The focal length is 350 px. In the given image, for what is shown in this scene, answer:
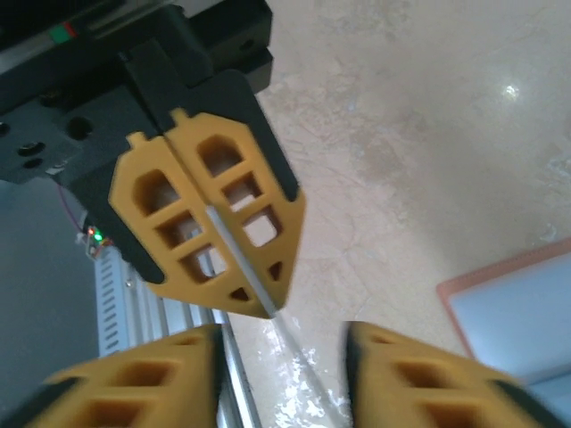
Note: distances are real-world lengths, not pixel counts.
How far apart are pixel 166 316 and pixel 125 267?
0.10 metres

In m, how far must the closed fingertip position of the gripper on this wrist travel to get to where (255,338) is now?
0.23

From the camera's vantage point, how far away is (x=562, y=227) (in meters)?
0.25

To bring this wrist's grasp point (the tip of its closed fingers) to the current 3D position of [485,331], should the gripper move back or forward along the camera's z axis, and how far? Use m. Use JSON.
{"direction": "forward", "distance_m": 0.142}

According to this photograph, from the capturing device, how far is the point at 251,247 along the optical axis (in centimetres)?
10.0

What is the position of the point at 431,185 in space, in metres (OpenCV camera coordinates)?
(0.130, -0.023, 0.307)

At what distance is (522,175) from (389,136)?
11.9 cm

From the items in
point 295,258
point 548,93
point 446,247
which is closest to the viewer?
point 295,258

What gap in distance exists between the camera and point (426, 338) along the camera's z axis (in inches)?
10.07

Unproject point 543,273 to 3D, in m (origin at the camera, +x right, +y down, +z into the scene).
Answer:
(0.181, 0.043, 0.242)

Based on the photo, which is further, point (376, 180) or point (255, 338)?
point (376, 180)

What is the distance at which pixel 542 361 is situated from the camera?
8.52 inches

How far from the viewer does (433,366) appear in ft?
0.23

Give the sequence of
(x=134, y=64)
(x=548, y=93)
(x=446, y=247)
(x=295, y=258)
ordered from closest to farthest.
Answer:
(x=134, y=64) < (x=295, y=258) < (x=446, y=247) < (x=548, y=93)

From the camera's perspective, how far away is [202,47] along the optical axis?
0.09 metres

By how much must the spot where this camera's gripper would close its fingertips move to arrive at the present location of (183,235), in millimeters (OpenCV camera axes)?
(-30, -27, 9)

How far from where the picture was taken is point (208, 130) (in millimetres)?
91

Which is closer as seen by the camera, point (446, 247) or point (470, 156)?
point (446, 247)

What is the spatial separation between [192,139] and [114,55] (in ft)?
0.09

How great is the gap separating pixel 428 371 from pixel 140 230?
0.07m

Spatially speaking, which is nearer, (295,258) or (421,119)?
(295,258)

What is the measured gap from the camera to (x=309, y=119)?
0.41 metres

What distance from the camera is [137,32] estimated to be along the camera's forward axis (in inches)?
3.36

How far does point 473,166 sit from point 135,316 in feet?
1.21

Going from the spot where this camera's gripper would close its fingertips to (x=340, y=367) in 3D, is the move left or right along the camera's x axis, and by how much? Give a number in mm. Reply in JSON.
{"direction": "right", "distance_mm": 43}

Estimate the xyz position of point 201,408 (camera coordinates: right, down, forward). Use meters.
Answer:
(-0.017, 0.040, 0.071)

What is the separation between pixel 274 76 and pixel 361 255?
0.28m
